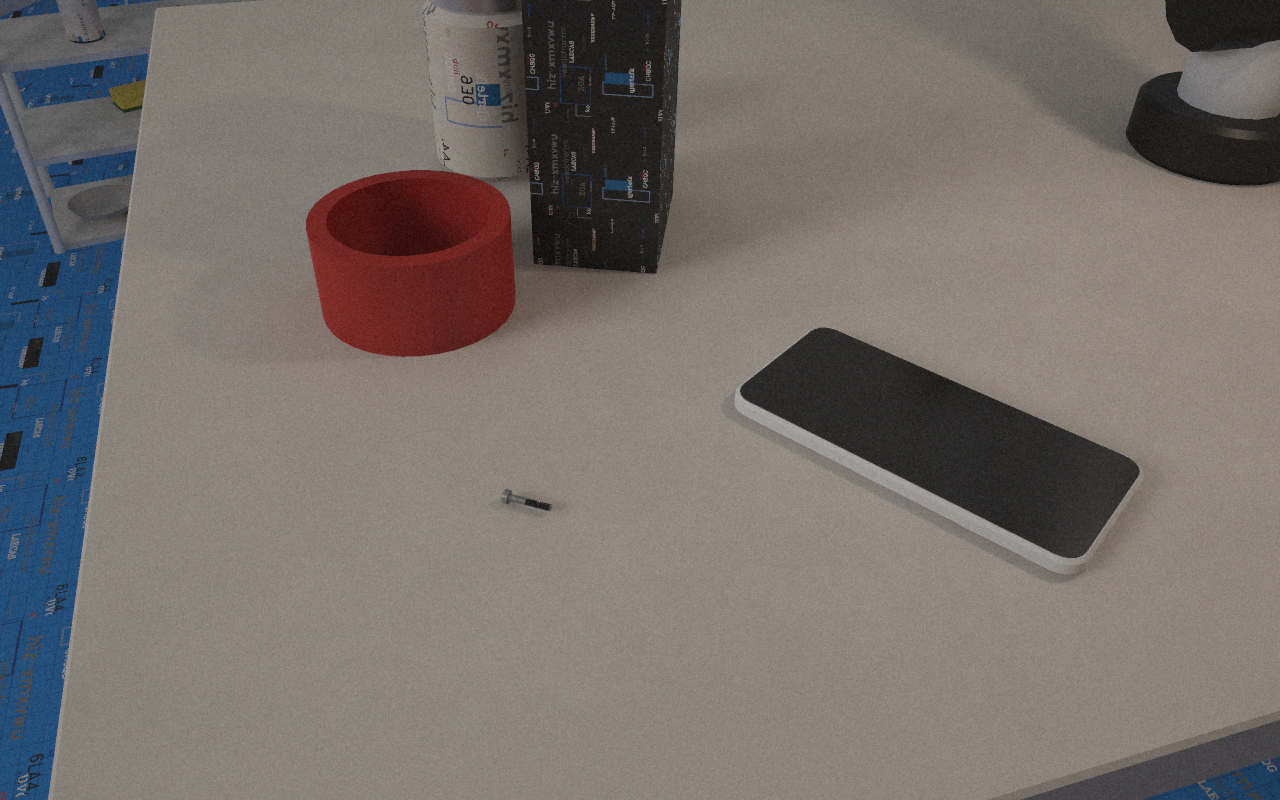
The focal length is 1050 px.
Q1. check: width of the roll of tape at column 414, row 286 < 4cm? Yes or no?
A1. No.

